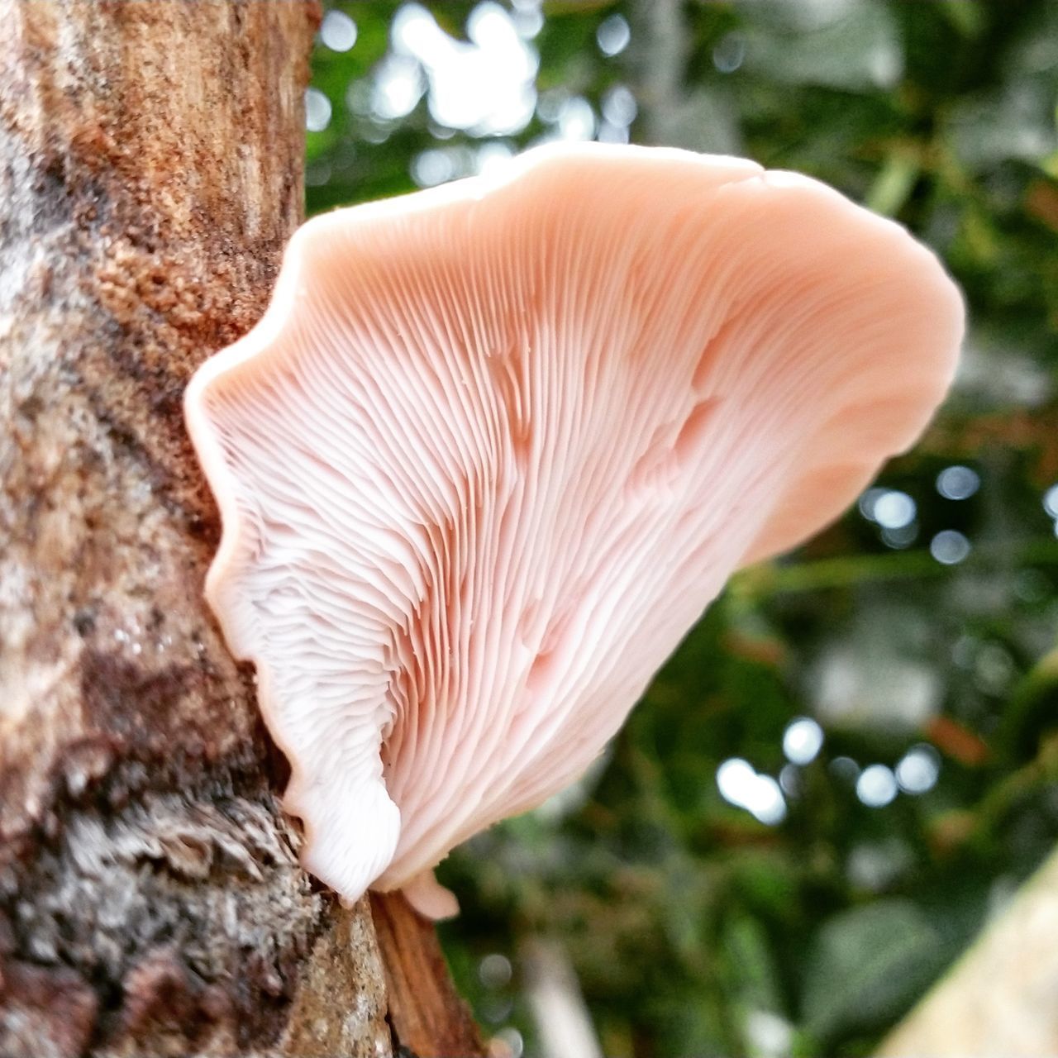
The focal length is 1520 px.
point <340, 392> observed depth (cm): 29
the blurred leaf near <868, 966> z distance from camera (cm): 47
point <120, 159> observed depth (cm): 29
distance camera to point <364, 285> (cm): 28
